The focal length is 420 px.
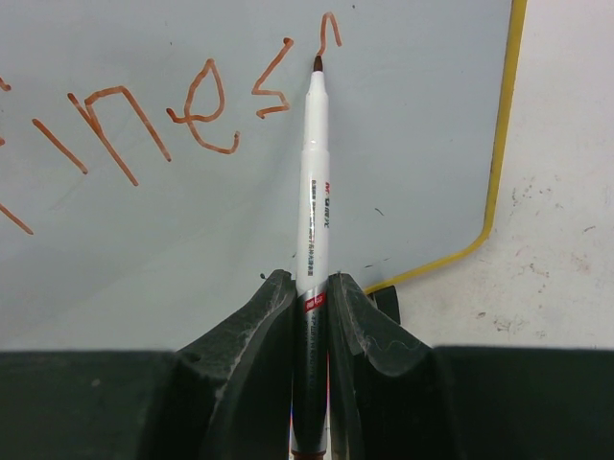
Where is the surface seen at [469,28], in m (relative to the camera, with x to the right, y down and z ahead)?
(0.056, -0.069, 0.140)

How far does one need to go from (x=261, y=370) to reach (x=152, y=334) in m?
0.182

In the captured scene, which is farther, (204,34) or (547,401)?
(204,34)

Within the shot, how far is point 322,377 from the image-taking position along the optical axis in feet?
0.400

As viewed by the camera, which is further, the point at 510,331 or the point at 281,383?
the point at 510,331

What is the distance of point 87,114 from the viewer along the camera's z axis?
0.128 metres

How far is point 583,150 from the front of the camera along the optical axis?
0.950 feet

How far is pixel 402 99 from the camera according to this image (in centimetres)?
15.6

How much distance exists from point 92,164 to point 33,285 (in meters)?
0.071

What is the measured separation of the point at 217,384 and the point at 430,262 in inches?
8.85

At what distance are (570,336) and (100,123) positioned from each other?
10.89 inches

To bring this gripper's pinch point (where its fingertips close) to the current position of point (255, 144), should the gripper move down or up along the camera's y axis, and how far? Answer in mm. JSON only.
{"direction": "up", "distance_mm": 50}

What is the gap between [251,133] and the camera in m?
0.150

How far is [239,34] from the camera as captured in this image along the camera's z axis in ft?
0.402

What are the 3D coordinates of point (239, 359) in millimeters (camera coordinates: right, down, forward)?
(-11, 22, 71)

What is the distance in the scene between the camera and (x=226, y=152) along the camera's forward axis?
0.153 meters

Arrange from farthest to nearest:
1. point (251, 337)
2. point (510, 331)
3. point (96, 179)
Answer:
point (510, 331) > point (96, 179) > point (251, 337)

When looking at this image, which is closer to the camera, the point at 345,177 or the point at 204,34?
the point at 204,34

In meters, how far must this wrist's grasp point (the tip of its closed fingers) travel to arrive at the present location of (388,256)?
0.095

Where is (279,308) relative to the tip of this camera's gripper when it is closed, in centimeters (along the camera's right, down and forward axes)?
(-0.8, 0.1, -4.6)

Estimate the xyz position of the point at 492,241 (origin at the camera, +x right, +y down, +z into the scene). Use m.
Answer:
(0.124, 0.008, 0.274)

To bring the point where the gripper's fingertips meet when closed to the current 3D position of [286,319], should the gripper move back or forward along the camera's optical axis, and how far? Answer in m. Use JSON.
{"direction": "back", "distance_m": 0.048}

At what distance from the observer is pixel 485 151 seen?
191 mm

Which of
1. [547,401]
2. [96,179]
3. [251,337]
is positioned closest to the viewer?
[547,401]

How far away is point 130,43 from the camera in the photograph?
11.7 centimetres

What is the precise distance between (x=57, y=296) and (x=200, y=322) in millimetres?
73

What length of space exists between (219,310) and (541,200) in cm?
22.5
